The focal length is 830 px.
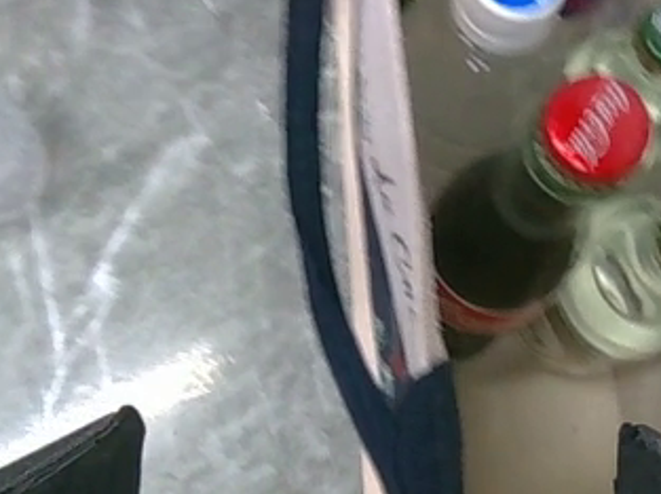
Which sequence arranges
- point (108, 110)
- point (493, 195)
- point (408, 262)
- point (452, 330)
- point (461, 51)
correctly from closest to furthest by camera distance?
point (408, 262)
point (493, 195)
point (461, 51)
point (452, 330)
point (108, 110)

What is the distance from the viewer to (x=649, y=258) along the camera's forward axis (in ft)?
0.931

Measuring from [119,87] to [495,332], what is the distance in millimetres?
253

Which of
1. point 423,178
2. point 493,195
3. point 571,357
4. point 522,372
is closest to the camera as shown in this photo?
point 493,195

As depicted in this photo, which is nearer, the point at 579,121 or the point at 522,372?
the point at 579,121

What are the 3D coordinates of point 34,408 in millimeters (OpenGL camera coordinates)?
(-144, -80, -414)

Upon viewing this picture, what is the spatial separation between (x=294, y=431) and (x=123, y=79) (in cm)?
20.5

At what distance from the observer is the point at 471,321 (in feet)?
0.971

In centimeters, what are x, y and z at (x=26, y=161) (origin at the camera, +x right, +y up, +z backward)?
(-14.5, 4.0, -42.0)

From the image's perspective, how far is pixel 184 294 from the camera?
1.406 ft

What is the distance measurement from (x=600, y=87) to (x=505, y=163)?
0.144 feet

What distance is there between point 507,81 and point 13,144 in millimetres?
243

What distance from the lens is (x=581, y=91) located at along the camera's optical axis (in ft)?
0.633

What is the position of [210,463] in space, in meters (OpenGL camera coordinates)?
(-0.059, -0.107, -0.408)

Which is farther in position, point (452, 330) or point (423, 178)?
point (452, 330)

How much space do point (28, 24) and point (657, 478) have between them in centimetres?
42.8

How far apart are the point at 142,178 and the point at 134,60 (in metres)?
0.065

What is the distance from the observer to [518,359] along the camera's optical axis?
0.417m

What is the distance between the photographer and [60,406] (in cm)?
41.4

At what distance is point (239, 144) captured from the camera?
0.448m

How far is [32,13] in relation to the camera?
464 mm

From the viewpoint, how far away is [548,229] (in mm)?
229

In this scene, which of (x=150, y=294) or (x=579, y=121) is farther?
(x=150, y=294)
